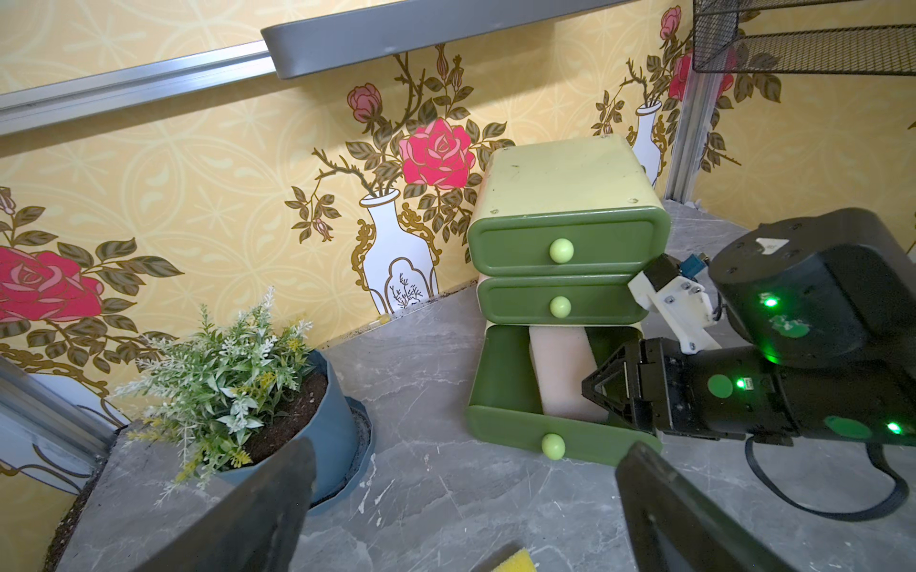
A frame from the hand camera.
Answer: to be horizontally centred in the photo, the green drawer @ (618, 239) moves left.
As viewed by the camera, the gripper fingers sit, relative to the round light green knob @ (561, 247), on the left.
